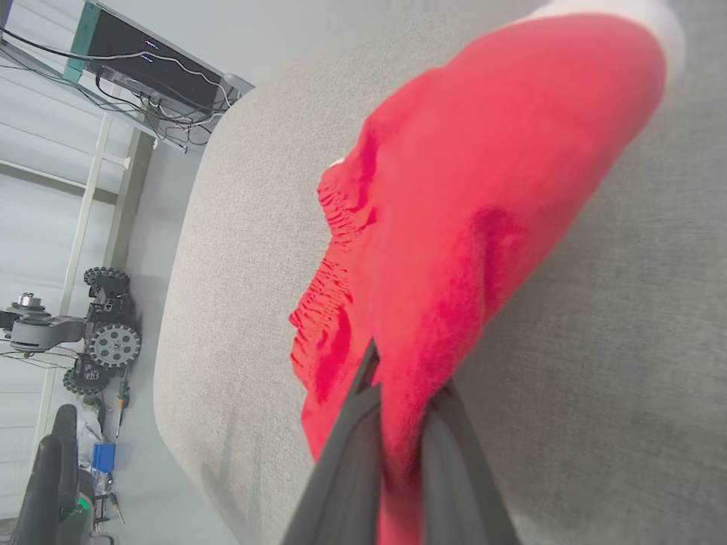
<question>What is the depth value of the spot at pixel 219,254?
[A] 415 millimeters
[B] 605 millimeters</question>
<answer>A</answer>
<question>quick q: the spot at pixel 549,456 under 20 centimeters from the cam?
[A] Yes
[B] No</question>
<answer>A</answer>
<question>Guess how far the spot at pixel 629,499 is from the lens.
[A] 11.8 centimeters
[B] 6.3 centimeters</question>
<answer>A</answer>
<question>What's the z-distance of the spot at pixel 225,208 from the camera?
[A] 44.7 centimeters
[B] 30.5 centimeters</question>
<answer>A</answer>
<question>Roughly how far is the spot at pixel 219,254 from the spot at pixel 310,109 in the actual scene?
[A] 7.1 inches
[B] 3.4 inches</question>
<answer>A</answer>
